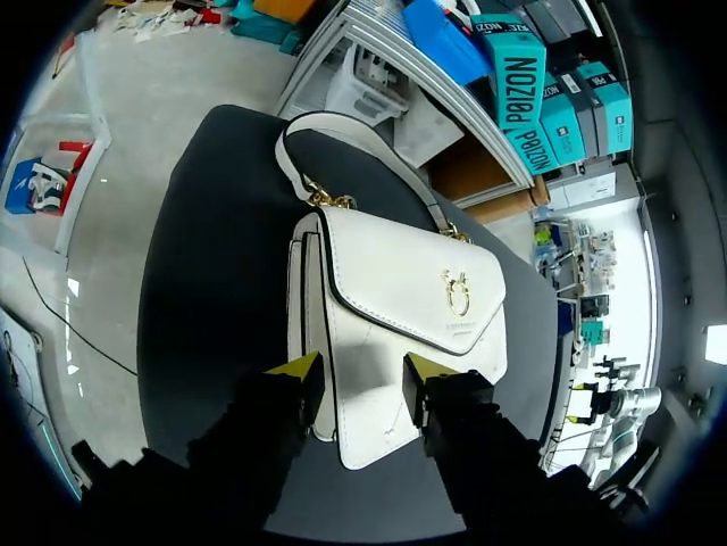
shallower of pixel (397, 137) and the bag @ (397, 296) ... The bag @ (397, 296).
far object pixel (402, 84) vs pixel (393, 204) ... Pixel (402, 84).
pixel (452, 116) depth value ... 95.7 cm.
pixel (284, 183) distance from lens ... 15.0 cm.
estimated depth of pixel (372, 245) ... 11.7 cm.
distance from pixel (402, 84) to the bag @ (397, 296) ... 117.0 cm.
pixel (502, 333) depth ... 20.0 cm.
